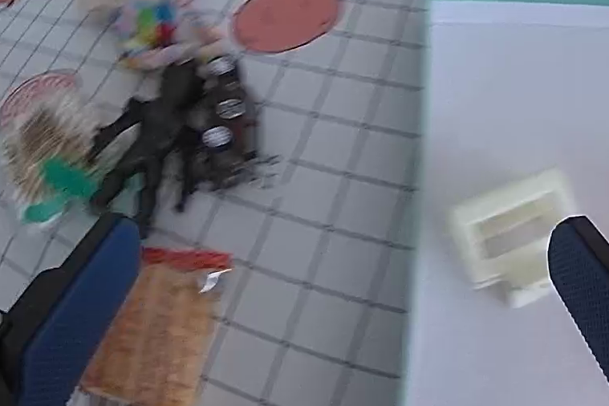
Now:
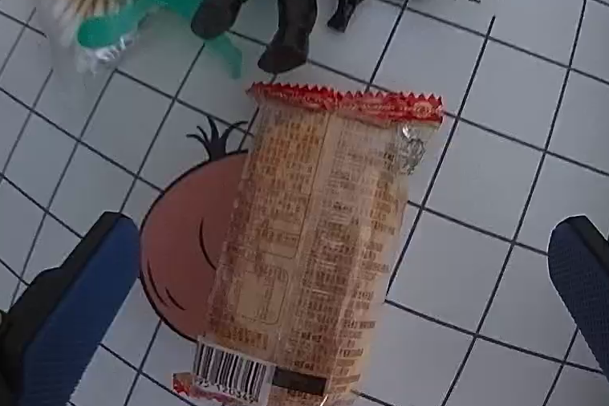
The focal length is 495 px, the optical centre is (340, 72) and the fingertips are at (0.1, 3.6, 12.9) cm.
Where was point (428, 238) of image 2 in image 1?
[230, 339]
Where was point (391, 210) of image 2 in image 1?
[195, 320]
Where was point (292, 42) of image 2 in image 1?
[141, 221]
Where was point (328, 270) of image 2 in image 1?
[156, 351]
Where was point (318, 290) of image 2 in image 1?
[151, 361]
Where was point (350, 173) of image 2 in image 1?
[169, 297]
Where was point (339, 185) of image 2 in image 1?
[162, 304]
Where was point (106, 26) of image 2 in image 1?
[45, 208]
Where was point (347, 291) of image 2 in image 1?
[167, 363]
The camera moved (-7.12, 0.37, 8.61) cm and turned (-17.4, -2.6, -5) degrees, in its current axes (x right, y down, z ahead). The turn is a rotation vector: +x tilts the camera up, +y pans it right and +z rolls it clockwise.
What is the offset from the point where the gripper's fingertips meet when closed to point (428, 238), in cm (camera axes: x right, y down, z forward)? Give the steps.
Same point in image 1: (230, 339)
Lens distortion: too large to triangulate
Depth by eye ≈ 13.3 cm
Right of the camera ≈ 2.5 cm
Down from the camera ≈ 4.7 cm
Offset = (right, down, depth) − fingertips = (2.5, 4.7, 13.3) − (0.1, 3.6, 12.9) = (2.4, 1.1, 0.4) cm
Is that point where the fingertips would close? maybe
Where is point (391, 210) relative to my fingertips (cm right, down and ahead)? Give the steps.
Same point in image 1: (195, 320)
Lens distortion: too large to triangulate
Depth by eye ≈ 12.2 cm
Right of the camera = (x − centre x) × depth ÷ focal length = (391 − 340) × 12.2 ÷ 495 = 1.3 cm
Down from the camera = (y − centre y) × depth ÷ focal length = (210 − 72) × 12.2 ÷ 495 = 3.4 cm
Offset = (right, down, depth) − fingertips = (1.3, 3.4, 12.2) − (0.1, 3.6, 12.9) = (1.2, -0.2, -0.7) cm
Is that point where the fingertips would close? yes
